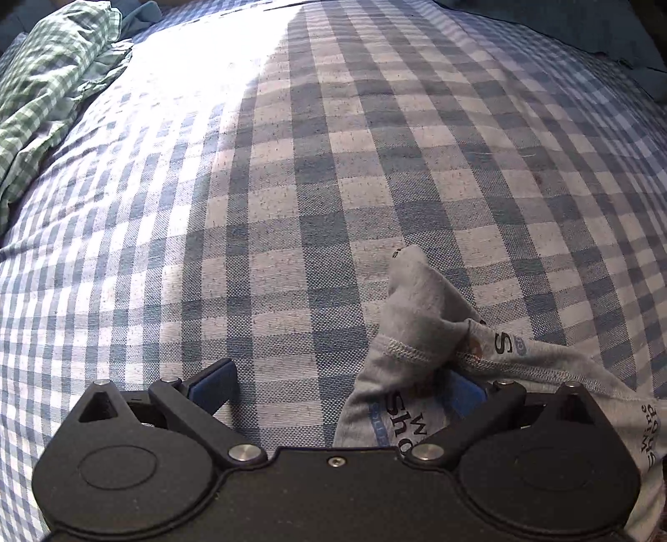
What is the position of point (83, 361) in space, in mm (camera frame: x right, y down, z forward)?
(-181, 52, 163)

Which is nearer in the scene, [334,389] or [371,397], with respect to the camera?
[371,397]

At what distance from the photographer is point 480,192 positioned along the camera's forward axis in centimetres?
19.6

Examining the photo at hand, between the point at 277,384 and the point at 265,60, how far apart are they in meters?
0.35

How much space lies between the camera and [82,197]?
0.22 m

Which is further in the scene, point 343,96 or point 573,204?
point 343,96

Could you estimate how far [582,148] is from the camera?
0.726 feet

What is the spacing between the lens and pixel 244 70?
0.918 ft

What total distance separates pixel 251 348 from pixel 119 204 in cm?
18.2

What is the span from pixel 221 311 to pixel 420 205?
0.14 meters

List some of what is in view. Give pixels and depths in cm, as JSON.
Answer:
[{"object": "checked bed", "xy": [291, 187], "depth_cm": 20.2}]

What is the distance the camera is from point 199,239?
190mm

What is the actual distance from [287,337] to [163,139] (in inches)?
9.08

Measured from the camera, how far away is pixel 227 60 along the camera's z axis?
29.8 cm

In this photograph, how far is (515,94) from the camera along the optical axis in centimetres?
24.9

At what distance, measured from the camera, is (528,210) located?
190 mm

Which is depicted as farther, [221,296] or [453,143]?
[453,143]

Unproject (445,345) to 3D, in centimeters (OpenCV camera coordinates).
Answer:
(4.3, 2.3, 11.7)
